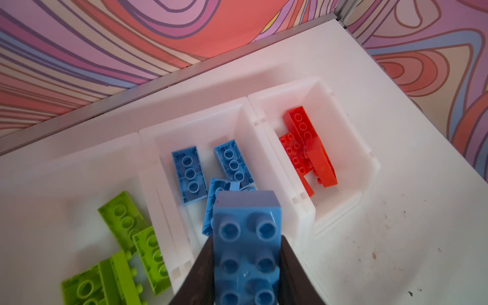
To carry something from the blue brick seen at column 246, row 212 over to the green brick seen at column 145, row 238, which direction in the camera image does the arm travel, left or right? Left.
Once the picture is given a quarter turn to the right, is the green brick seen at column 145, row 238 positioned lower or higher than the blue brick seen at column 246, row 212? Higher.
